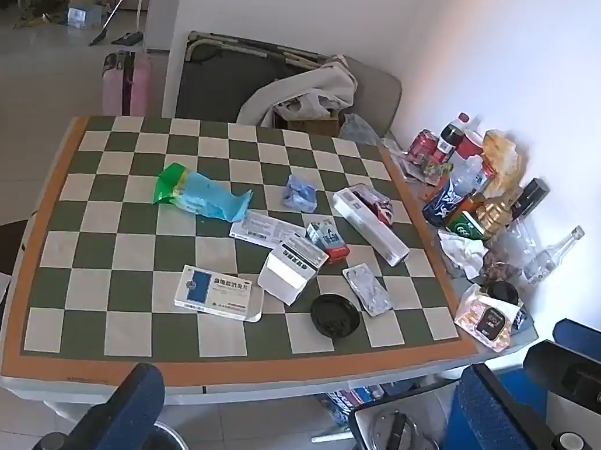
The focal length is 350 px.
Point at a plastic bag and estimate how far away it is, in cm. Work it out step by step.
Position in the image: (353, 129)
Endpoints: (342, 124), (377, 134)
Apparent size = sqrt((377 - 342)**2 + (134 - 124)**2) = 36 px
True size ~ 14.4 cm
Distance from the camera = focal length * true size / apparent size = 350 * 14.4 / 36 = 140.0 cm
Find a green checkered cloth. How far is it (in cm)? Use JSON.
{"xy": [117, 253], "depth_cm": 55.4}
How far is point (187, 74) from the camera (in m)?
1.31
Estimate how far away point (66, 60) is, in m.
2.01
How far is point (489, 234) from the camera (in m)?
0.84
